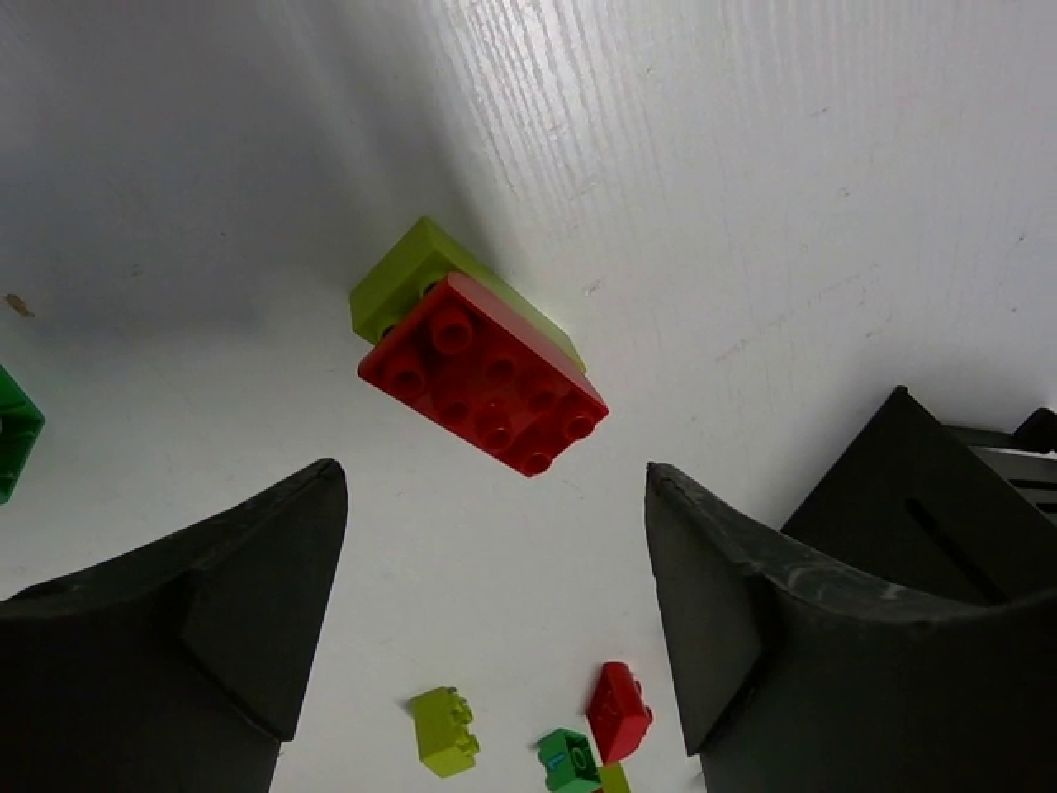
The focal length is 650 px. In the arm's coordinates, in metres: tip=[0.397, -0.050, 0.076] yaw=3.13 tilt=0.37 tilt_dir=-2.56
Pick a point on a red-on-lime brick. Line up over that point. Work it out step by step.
Red-on-lime brick: at (464, 359)
Spot straight below the gripper: (468, 414)
Error right in the image ≈ 0.000 m
Error up in the image ≈ 0.016 m
Image right, in the arm's axes = (cos(yaw), sin(yaw)) = (cos(3.13), sin(3.13)) = (-1.000, 0.012)
Image up, in the arm's axes = (-sin(yaw), cos(yaw)) = (-0.012, -1.000)
Move = error right * image right + error up * image up = 0.000 * (-1.000, 0.012) + 0.016 * (-0.012, -1.000) = (0.000, -0.016) m
New position = tip + move = (0.397, -0.050) + (0.000, -0.016) = (0.397, -0.066) m
Distance to move = sqrt(0.000^2 + (-0.016)^2) = 0.016 m
Lined up before the move (within 0.02 m)? 0.016 < 0.02, so yes
